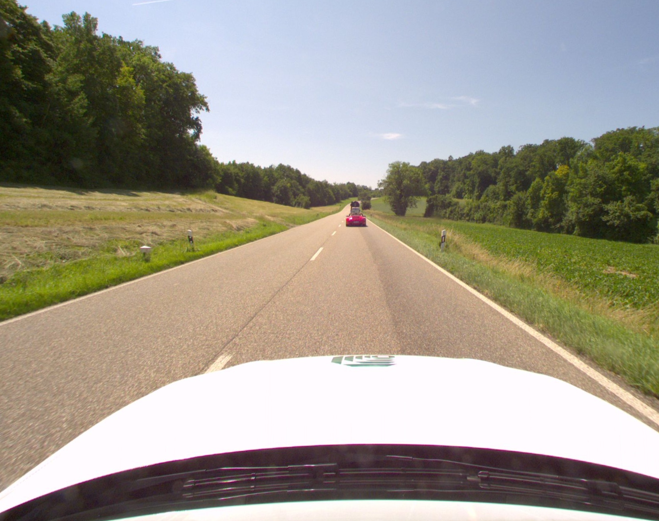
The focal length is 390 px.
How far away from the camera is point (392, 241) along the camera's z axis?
1876 cm

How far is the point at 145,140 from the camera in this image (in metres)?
56.5

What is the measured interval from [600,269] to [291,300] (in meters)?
22.6

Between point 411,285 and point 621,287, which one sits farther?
point 621,287

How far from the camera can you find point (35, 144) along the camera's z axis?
34.9 metres

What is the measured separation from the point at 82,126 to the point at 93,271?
34.8 meters

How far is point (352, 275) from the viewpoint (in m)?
9.24

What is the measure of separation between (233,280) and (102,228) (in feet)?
30.3

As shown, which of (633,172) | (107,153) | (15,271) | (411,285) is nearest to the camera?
(411,285)

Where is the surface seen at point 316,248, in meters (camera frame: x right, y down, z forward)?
(-0.48, -0.50, 15.67)

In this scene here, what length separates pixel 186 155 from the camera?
68.6 metres

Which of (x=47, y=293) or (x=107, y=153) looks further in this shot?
(x=107, y=153)

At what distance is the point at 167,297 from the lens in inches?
297

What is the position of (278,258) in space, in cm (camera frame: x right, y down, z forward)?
(-160, -9, 1270)

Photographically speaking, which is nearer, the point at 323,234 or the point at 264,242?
the point at 264,242

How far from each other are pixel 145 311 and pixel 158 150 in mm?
81594

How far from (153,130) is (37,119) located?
25.8 m

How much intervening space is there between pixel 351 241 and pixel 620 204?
67444 mm

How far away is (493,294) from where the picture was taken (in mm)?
6784

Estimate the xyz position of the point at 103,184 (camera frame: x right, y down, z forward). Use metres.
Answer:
(-24.95, -8.44, 44.48)

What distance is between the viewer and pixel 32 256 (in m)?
10.9

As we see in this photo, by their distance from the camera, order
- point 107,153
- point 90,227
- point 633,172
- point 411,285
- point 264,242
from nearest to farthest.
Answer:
point 411,285
point 90,227
point 264,242
point 107,153
point 633,172

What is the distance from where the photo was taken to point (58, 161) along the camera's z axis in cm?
4006
